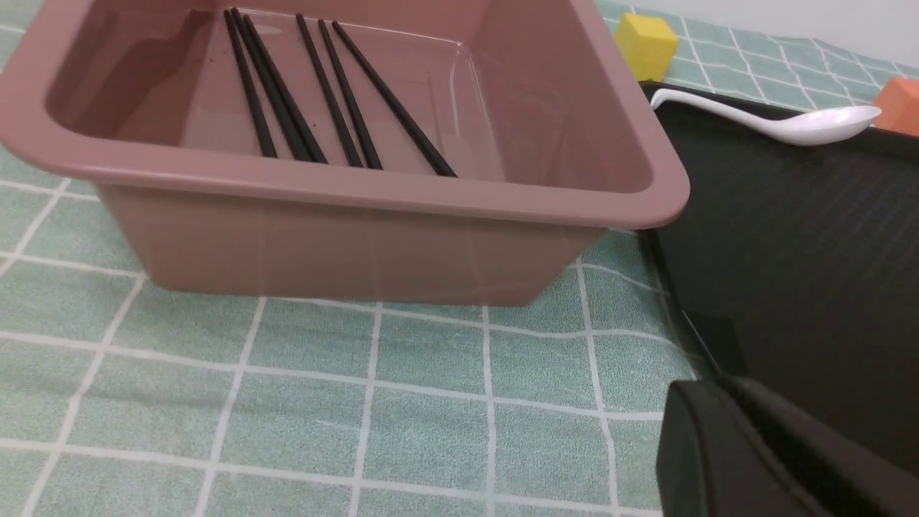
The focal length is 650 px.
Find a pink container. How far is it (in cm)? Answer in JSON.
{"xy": [505, 72], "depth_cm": 39.5}
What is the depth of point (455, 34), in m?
0.45
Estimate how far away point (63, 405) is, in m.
0.21
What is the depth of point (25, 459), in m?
0.20
